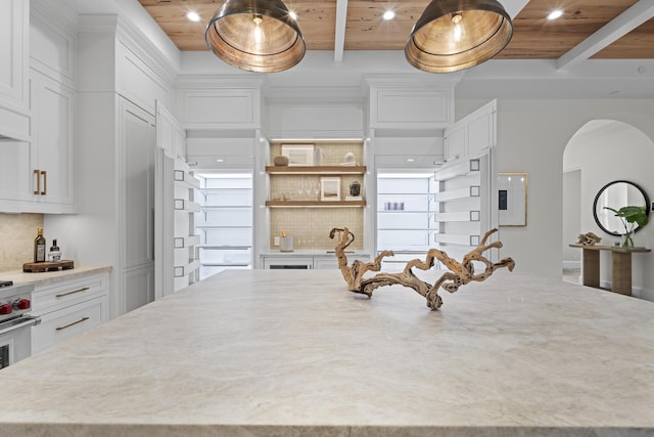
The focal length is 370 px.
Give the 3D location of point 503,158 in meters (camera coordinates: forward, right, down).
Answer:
(4.54, 2.14, -0.73)

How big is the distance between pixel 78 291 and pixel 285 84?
109 inches

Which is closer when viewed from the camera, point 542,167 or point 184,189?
point 184,189

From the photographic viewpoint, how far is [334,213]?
14.4 ft

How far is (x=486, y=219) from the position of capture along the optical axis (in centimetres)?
289

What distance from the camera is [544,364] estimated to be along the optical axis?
2.20 feet

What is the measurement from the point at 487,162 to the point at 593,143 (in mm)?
5294

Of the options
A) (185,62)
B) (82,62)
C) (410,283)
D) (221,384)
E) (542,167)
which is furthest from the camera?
(542,167)

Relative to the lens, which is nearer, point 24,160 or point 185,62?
point 24,160

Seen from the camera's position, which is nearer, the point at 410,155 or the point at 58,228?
the point at 58,228

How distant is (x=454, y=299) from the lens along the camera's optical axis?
1.26 m

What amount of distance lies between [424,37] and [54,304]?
245cm

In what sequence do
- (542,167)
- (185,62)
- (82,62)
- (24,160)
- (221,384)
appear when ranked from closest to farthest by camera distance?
(221,384) < (24,160) < (82,62) < (185,62) < (542,167)

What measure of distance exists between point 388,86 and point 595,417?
3.71 metres

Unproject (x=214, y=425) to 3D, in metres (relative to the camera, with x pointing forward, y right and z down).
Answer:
(0.48, -0.14, 0.26)

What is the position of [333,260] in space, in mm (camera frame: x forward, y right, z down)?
(3797, 68, 427)

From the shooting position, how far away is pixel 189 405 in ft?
1.71

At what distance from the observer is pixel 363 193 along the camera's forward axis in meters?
4.28

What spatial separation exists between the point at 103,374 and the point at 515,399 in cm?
66

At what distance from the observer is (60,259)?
2.60m

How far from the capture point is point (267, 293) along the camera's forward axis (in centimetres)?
142

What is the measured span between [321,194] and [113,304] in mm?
2376

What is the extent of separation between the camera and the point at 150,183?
3293 millimetres
